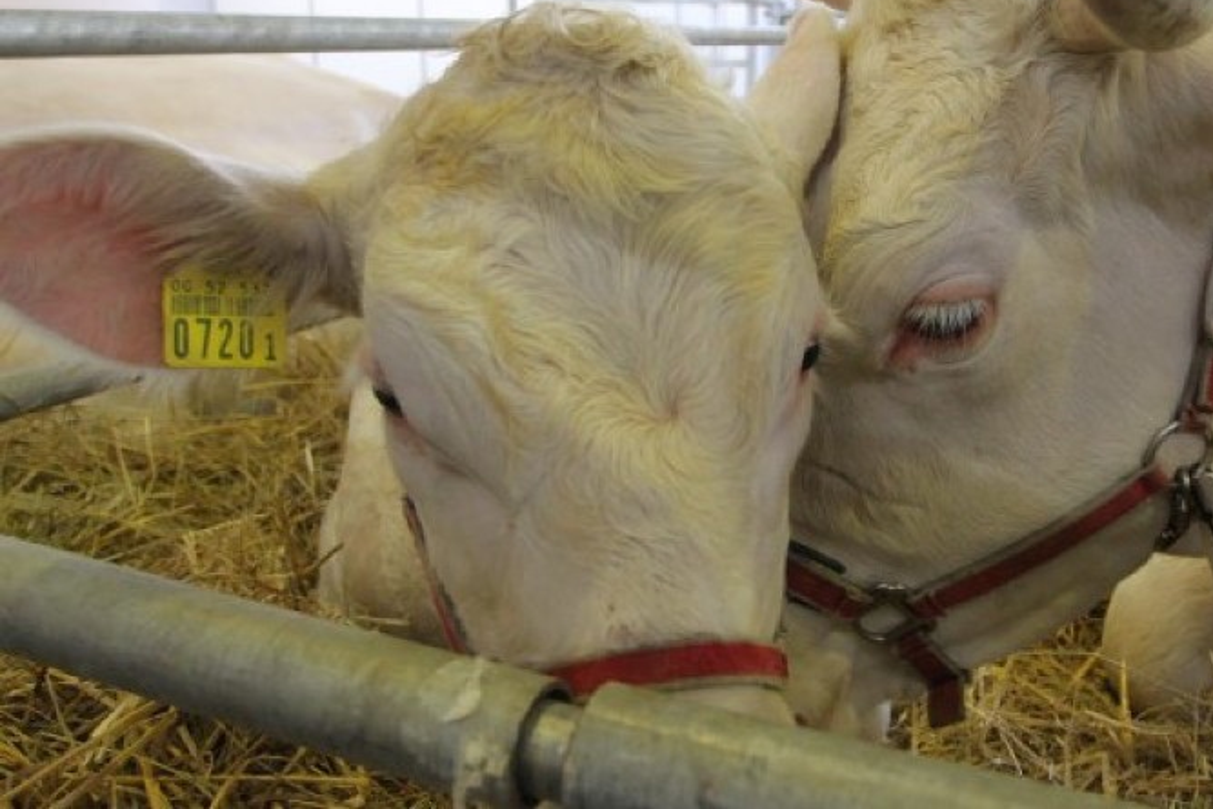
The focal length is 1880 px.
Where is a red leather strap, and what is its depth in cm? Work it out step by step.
Pixel: (950, 591)
Endpoints: (859, 631), (1172, 482)
Size in the image = √((1172 − 859)² + (631 − 482)²) = 347 px
Physical size ≈ 16.1 cm
Depth = focal length × physical size / size in the image = 1880 × 16.1 / 347 = 87.2 cm
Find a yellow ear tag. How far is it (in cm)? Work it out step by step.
Pixel: (222, 320)
Endpoints: (162, 313), (286, 329)
Size in the image = √((286 − 162)² + (329 − 313)²) = 125 px
Physical size ≈ 5.6 cm
Depth = focal length × physical size / size in the image = 1880 × 5.6 / 125 = 84.2 cm
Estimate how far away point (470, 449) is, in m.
0.731
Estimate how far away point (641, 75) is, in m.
0.784
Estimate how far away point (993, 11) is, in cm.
82.6
